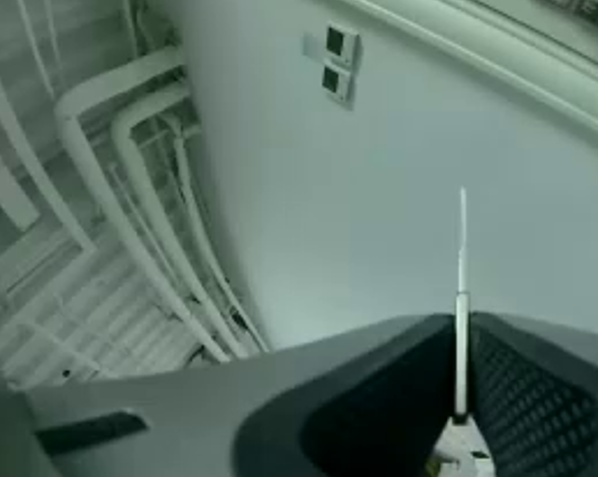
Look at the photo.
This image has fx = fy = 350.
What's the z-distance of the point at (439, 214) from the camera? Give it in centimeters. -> 88.6 cm from the camera.
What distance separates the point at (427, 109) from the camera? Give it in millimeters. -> About 690 mm.
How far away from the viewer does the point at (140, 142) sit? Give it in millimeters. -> The depth is 1509 mm.
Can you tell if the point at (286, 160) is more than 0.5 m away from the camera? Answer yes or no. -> Yes
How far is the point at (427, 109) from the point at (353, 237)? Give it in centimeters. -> roughly 63.7 cm
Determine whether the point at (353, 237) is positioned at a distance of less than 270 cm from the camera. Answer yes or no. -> Yes
